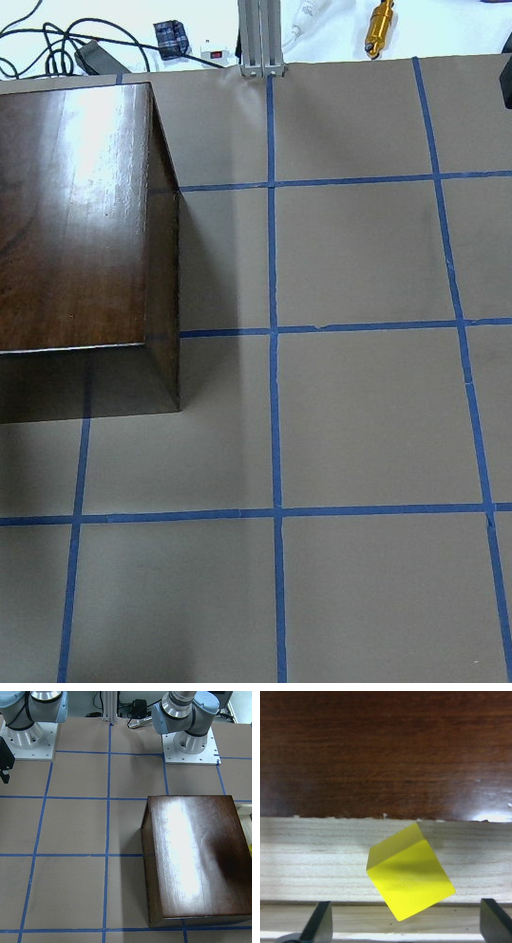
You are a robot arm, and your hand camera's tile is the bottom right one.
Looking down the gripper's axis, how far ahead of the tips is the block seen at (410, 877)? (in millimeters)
Estimated 19 mm.
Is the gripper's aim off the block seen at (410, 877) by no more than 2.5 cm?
yes
